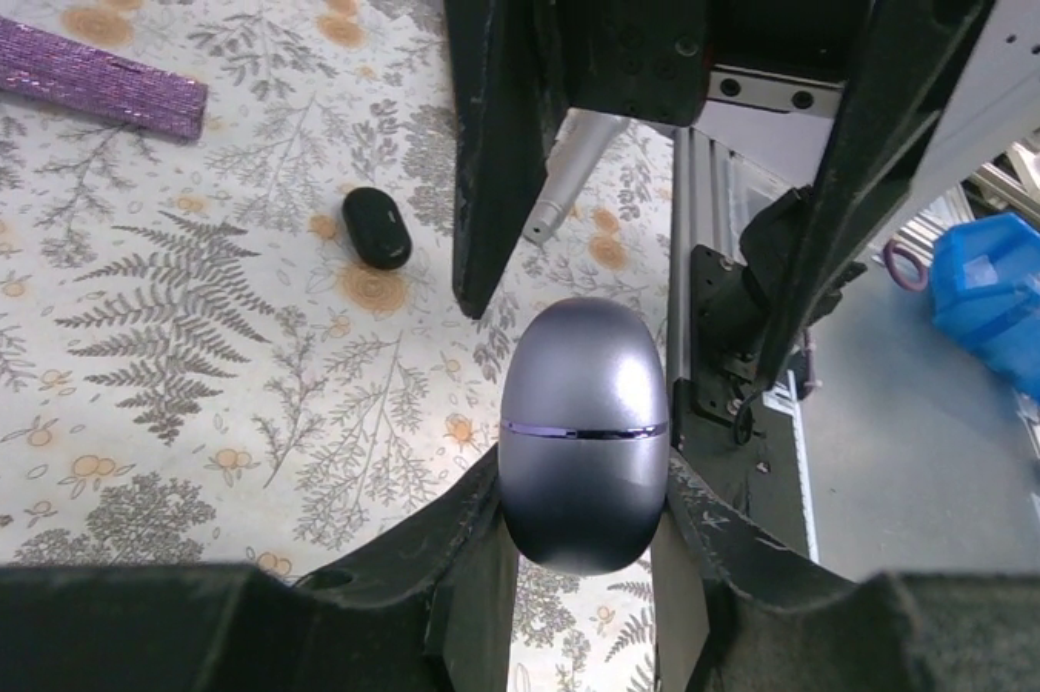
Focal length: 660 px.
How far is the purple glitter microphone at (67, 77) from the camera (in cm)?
39.0
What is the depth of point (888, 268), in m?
0.84
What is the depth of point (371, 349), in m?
0.42
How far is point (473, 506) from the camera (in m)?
0.10
